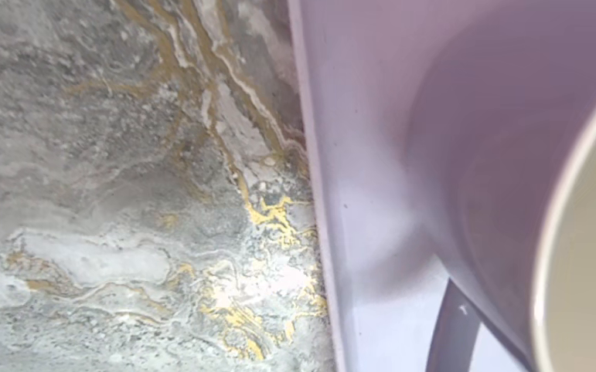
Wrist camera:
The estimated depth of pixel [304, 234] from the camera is 16.5 cm.
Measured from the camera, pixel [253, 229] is 16.3 cm away.
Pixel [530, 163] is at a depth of 7.8 cm.
